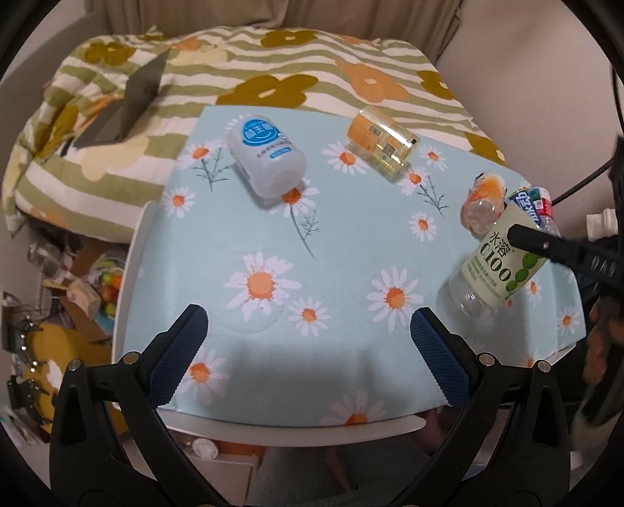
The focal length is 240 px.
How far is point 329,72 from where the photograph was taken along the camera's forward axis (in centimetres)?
65.7

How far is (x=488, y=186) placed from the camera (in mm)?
259

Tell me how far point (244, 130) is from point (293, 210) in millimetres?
98

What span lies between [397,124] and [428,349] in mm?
262

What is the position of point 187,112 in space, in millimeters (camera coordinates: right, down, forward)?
(-347, -359, 550)

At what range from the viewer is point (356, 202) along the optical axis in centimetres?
27.0

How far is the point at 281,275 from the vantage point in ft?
0.728

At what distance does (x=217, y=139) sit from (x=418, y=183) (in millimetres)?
278

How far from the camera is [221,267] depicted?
0.215 m

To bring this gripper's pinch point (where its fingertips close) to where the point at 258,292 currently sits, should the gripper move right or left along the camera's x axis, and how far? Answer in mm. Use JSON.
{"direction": "left", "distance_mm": 46}

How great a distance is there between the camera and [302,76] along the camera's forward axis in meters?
0.643

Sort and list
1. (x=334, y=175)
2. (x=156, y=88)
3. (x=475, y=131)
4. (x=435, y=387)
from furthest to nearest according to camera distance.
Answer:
(x=475, y=131)
(x=156, y=88)
(x=334, y=175)
(x=435, y=387)

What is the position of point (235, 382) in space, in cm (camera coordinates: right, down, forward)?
(-6.4, 12.3, 17.3)

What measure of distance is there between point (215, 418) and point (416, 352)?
201mm

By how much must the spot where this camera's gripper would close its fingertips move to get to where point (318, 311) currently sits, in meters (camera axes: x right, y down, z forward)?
(0.008, 0.032, 0.082)

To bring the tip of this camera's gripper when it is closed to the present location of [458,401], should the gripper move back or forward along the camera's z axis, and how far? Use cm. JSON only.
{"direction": "back", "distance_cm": 7.2}

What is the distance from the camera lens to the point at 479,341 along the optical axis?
0.714 ft

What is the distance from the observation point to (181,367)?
7.6cm

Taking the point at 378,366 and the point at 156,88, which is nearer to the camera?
the point at 378,366

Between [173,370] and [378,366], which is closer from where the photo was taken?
[173,370]

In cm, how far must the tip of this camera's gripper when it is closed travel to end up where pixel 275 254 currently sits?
10.7

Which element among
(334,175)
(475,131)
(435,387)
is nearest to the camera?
(435,387)

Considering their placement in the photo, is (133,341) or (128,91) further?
(128,91)

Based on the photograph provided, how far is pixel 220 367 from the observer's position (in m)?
0.176

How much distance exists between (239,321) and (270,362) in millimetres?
45

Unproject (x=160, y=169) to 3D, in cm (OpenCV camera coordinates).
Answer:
(-36.2, -16.8, 48.6)

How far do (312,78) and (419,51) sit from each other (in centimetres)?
84.8
